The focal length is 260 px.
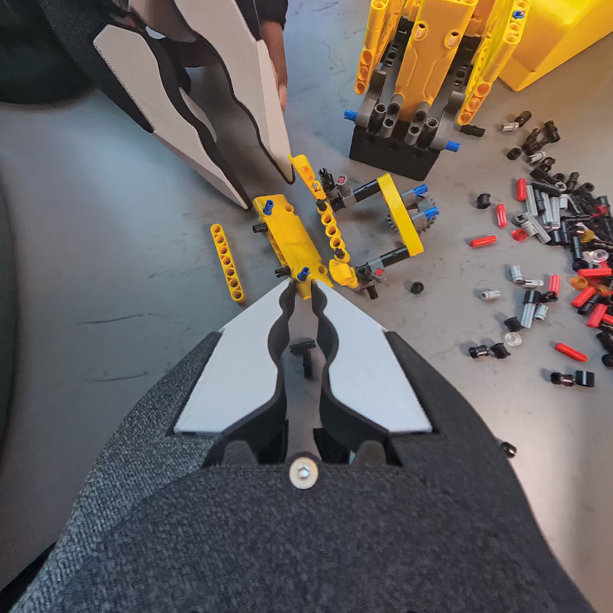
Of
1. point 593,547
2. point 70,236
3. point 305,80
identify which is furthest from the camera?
point 305,80

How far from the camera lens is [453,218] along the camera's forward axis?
0.583ft

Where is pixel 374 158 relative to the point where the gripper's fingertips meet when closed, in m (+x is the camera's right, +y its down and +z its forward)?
(0.047, -0.089, 0.027)

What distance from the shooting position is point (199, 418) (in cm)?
6.6

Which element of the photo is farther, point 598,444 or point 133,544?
point 598,444

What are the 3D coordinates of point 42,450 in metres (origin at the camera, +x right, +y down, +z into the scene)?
(-0.152, 0.083, 0.148)

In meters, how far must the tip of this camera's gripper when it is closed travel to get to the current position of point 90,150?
0.20

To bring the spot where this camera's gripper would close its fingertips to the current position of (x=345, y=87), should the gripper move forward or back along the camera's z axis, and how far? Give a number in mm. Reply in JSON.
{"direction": "forward", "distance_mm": 51}

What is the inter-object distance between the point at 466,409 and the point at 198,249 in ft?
0.56

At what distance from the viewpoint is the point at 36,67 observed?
0.19 meters

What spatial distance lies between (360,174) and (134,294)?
0.18 meters

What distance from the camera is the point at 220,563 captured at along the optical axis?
0.133 feet

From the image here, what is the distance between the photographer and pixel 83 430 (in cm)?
15.0

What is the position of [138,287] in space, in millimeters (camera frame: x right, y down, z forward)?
(-111, -13, 170)

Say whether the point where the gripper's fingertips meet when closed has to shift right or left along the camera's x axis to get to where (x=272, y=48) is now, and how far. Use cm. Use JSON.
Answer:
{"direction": "left", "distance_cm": 2.0}

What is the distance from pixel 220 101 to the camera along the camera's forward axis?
0.665ft

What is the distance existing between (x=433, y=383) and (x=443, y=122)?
0.16m

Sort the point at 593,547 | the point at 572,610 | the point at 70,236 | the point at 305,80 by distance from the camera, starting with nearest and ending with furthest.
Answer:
the point at 572,610
the point at 593,547
the point at 70,236
the point at 305,80

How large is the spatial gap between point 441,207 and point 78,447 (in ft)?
0.90

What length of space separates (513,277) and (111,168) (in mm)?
290

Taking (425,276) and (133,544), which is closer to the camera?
(133,544)

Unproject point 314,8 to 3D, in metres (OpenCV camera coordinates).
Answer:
(0.007, -0.259, 0.223)

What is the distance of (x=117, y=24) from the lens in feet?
0.40

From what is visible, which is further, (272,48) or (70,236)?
(70,236)

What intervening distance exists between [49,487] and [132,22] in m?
0.26

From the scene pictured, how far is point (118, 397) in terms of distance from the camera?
6.07 inches

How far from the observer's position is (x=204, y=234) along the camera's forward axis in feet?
0.58
